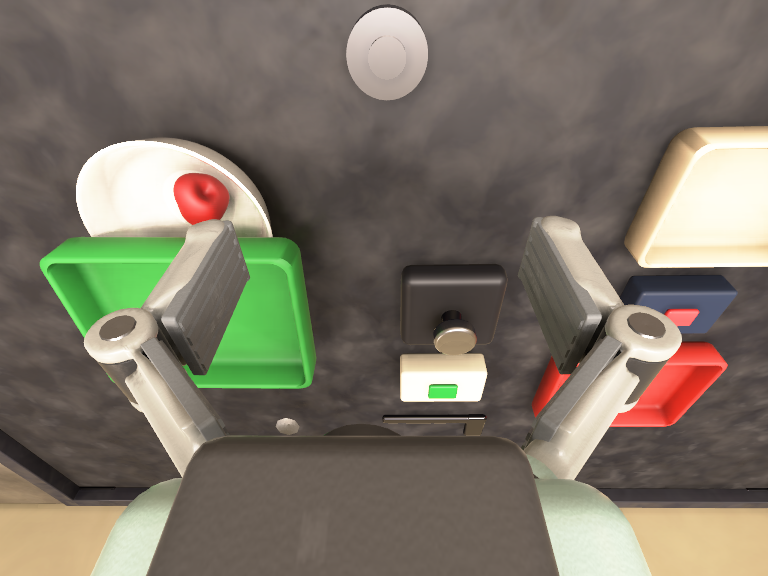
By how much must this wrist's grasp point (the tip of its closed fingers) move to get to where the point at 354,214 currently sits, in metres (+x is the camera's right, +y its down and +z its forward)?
(-0.025, -0.050, 0.210)

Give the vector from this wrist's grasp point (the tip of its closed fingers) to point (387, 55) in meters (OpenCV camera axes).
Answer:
(0.003, -0.132, 0.112)

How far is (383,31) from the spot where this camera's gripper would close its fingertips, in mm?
179

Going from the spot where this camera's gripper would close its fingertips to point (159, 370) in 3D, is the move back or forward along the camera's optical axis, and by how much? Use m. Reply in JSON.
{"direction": "back", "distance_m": 0.051}

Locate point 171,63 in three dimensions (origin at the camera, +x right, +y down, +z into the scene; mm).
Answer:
(-144, -152, 267)

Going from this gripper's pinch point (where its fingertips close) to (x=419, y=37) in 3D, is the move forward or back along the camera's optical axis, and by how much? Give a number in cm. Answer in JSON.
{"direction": "forward", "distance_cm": 10.9}

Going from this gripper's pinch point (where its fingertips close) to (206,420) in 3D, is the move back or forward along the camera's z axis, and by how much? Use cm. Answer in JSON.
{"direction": "back", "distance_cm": 6.0}

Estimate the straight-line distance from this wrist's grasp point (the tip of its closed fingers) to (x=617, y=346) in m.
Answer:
0.076

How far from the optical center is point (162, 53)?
0.263 metres

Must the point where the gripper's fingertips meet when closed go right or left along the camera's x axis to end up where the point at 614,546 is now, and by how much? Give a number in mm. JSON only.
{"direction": "right", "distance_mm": 28}

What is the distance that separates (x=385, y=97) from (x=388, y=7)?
50mm

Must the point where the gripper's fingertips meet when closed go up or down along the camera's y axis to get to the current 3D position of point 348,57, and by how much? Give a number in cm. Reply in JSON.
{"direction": "up", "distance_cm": 13.3}

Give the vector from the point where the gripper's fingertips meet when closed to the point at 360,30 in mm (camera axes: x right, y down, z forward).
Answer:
(-14, -144, 106)

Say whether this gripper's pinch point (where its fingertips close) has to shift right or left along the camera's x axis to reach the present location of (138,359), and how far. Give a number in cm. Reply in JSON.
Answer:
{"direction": "left", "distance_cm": 5.4}

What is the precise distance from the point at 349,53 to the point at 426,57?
4.9 centimetres

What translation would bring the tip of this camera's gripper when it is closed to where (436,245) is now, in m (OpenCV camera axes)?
(0.049, -0.025, 0.232)

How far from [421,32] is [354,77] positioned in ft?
0.162

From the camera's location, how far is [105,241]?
29.1cm

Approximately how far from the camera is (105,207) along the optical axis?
30.5cm

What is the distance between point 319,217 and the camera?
1.144ft
